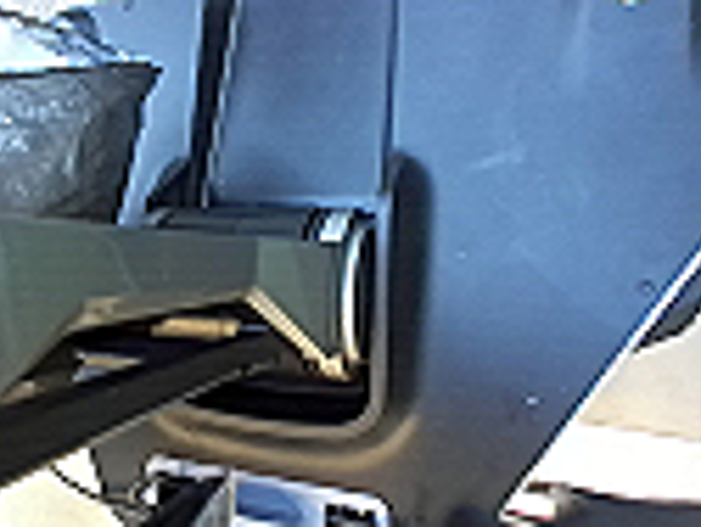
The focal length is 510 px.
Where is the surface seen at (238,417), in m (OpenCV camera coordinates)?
(-0.093, 0.128, 0.415)

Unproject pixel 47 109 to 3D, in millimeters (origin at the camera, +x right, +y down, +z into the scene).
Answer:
(-152, -78, 246)

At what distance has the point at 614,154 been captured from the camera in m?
0.402

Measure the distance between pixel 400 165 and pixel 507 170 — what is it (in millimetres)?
85

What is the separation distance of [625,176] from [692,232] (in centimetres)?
6.2

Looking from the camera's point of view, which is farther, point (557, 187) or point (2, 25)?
point (557, 187)

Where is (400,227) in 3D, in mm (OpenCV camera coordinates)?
(41, -30, 417)

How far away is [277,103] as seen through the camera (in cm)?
48.6

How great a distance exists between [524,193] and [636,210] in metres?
0.082

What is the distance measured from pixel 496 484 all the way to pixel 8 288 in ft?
1.211

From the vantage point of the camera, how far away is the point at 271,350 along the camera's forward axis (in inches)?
11.10

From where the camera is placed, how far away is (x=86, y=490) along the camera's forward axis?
449mm

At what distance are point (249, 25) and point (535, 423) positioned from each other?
1.462 ft

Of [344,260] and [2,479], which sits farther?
[344,260]

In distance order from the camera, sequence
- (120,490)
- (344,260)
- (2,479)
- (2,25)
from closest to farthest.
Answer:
(2,479), (2,25), (344,260), (120,490)

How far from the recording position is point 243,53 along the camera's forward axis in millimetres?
499

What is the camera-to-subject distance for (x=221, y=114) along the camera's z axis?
49.5 centimetres

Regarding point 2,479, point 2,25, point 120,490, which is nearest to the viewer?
point 2,479

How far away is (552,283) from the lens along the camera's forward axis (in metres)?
0.398

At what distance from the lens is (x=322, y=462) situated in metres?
0.423

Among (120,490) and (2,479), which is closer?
(2,479)

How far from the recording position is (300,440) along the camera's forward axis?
428 mm

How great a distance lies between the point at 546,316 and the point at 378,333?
129 mm
